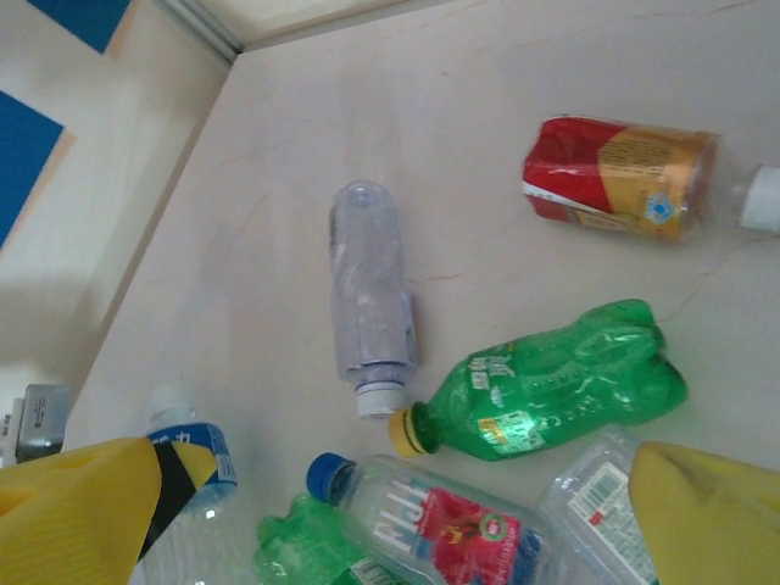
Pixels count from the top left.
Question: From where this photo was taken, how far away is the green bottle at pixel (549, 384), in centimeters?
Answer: 23.4

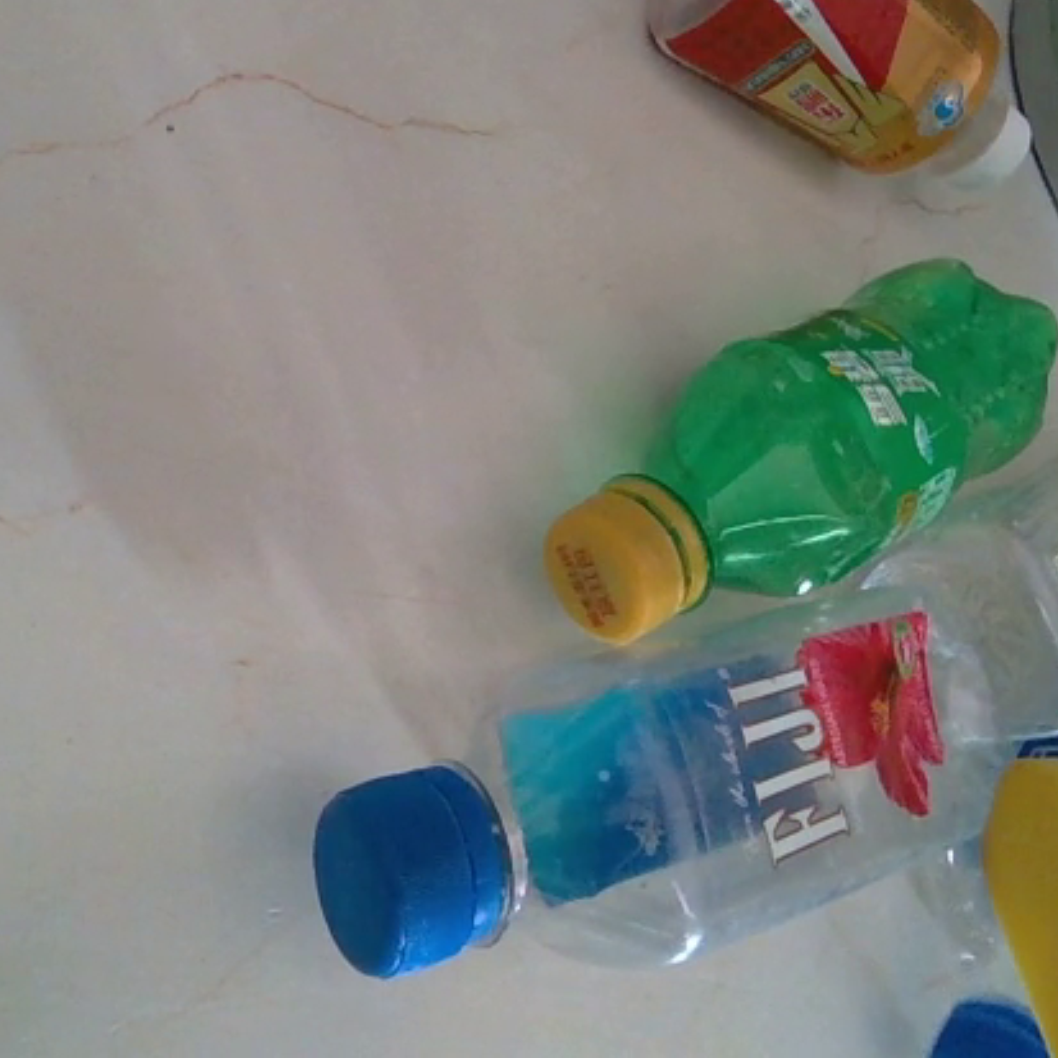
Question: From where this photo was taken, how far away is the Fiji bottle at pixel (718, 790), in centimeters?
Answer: 17.5

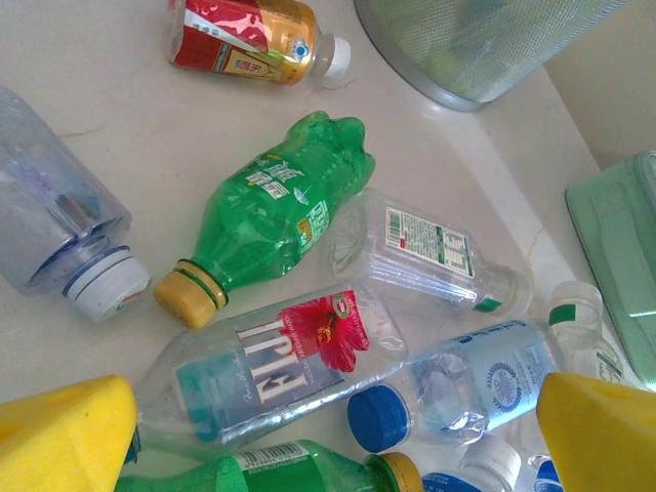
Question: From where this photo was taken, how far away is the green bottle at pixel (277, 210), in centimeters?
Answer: 20.6

